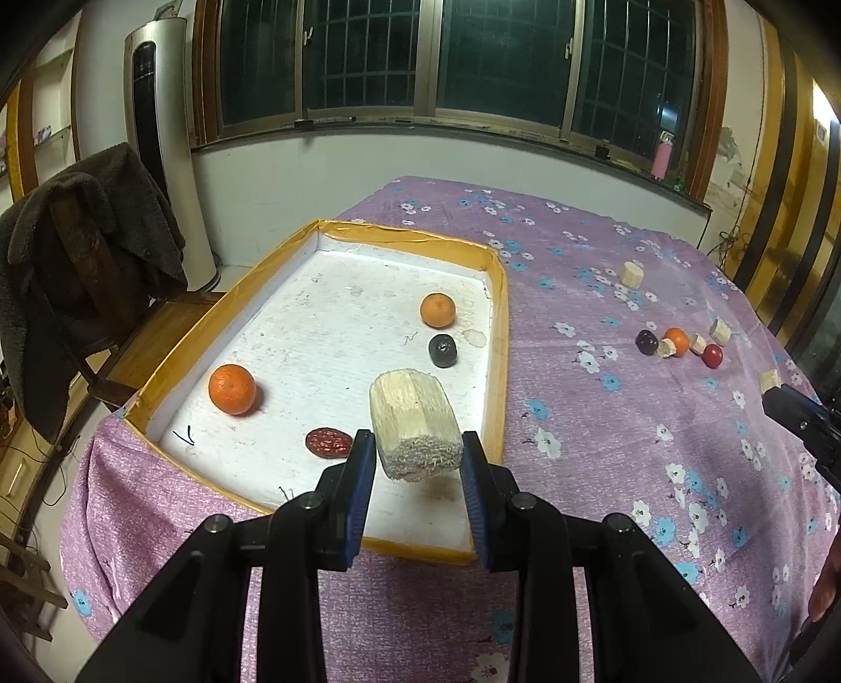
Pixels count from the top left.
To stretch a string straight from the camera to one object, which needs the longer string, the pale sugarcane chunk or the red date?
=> the red date
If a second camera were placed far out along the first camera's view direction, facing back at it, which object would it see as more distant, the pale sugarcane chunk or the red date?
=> the pale sugarcane chunk
